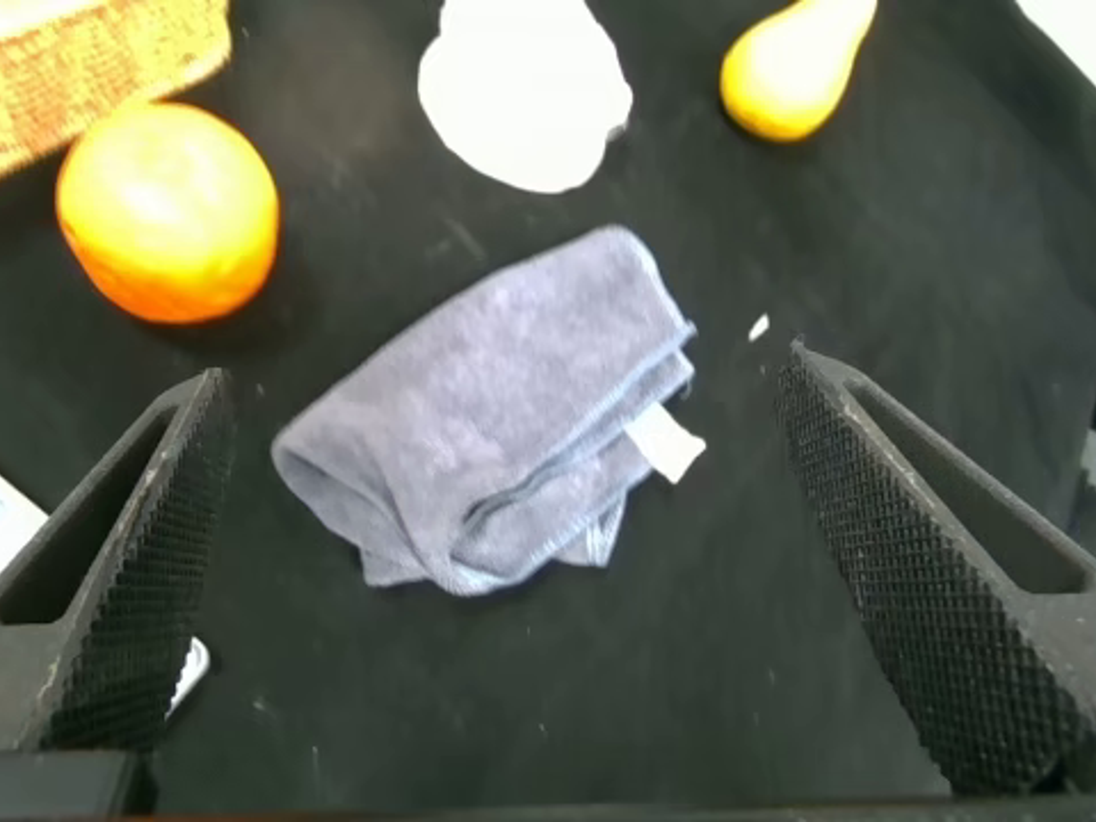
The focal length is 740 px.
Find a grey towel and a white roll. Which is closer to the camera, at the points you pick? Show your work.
Grey towel: pixel (494, 423), depth ≈ 28.7 cm
White roll: pixel (524, 92), depth ≈ 35.7 cm
Depths: 28.7 < 35.7
Closer: grey towel
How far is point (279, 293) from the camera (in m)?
0.299
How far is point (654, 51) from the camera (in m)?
0.434
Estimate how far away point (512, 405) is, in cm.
29.2
